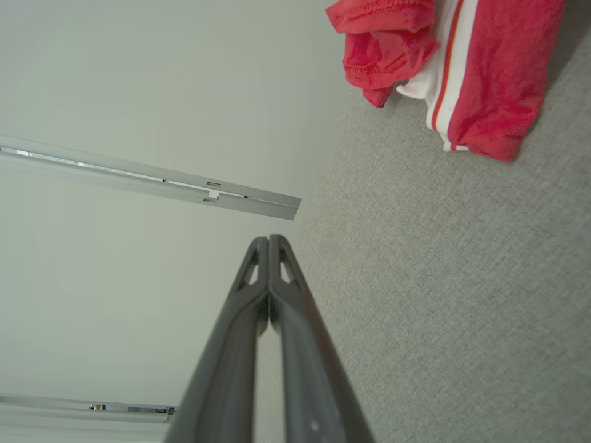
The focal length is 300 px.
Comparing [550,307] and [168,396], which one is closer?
[550,307]

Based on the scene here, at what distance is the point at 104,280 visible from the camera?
2.866 ft

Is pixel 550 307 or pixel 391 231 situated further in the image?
pixel 391 231

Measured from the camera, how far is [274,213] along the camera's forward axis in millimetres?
861

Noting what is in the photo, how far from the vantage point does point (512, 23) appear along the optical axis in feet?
0.47

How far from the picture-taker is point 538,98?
15.3cm

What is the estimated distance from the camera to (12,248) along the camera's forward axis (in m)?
0.76

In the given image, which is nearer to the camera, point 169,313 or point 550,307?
point 550,307

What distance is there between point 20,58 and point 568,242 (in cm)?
88.7

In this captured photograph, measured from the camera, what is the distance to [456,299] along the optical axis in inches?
7.05

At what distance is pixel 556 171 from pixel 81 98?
31.63 inches

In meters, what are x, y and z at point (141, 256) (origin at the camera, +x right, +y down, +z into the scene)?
(-0.457, 0.107, 0.857)

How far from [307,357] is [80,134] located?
81.7 cm

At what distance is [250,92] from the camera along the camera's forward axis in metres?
0.69

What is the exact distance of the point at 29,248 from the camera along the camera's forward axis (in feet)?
2.54

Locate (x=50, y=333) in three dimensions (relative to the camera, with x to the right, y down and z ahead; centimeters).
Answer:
(-84.2, 38.9, 93.8)

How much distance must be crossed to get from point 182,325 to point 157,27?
0.89 meters

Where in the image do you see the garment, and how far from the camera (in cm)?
(455, 67), 16.7 cm
